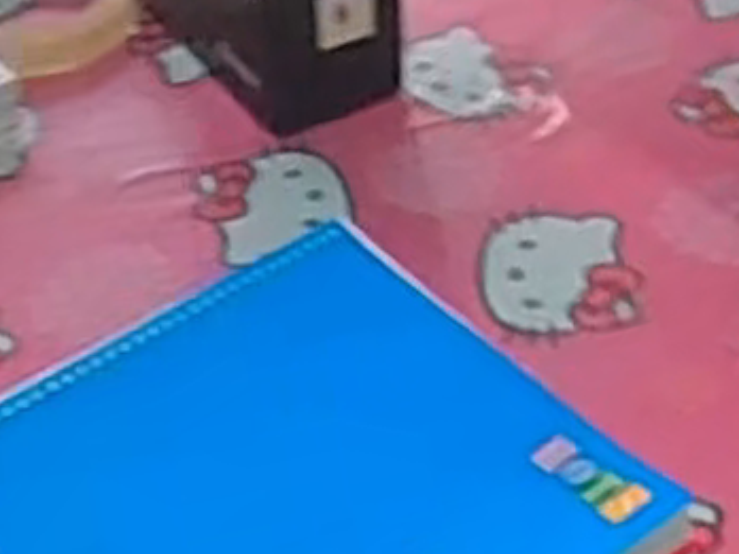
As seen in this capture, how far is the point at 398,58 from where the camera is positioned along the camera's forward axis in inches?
33.23

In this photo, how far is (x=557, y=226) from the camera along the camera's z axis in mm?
767

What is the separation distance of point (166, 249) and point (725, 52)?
1.086ft

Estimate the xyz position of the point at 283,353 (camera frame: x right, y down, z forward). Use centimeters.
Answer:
(-3.3, 2.9, 62.6)

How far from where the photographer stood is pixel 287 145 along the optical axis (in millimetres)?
820

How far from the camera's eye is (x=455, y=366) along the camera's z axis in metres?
0.614

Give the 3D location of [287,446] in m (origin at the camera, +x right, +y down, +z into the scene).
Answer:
(-0.030, 0.062, 0.597)

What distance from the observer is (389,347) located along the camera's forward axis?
24.60 inches

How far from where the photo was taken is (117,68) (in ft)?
2.878

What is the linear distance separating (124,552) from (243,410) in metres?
0.075

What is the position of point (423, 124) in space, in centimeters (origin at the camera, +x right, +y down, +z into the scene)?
(2.8, -7.9, 84.0)

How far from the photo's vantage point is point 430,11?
0.907 metres

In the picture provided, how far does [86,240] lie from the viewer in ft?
2.529

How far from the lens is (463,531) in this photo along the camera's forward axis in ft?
1.836

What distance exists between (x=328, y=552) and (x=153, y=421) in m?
0.088
